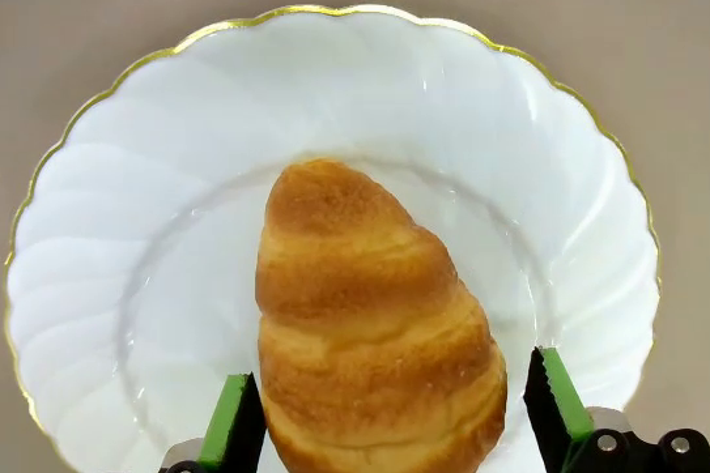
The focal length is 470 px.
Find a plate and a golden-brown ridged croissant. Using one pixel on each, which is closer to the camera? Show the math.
Plate: pixel (131, 323), depth: about 12.5 cm
Golden-brown ridged croissant: pixel (383, 375), depth: about 10.5 cm
Comparison: 10.5 < 12.5
Closer: golden-brown ridged croissant
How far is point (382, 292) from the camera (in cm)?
10.4
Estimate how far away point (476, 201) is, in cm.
11.9
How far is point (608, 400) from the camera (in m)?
0.151
